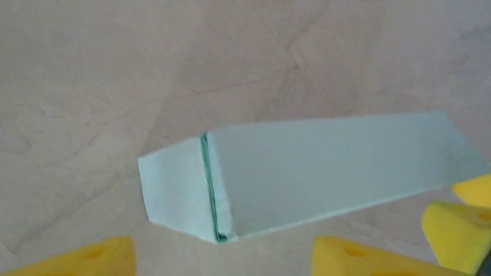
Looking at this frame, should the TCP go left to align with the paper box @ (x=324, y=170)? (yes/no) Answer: no
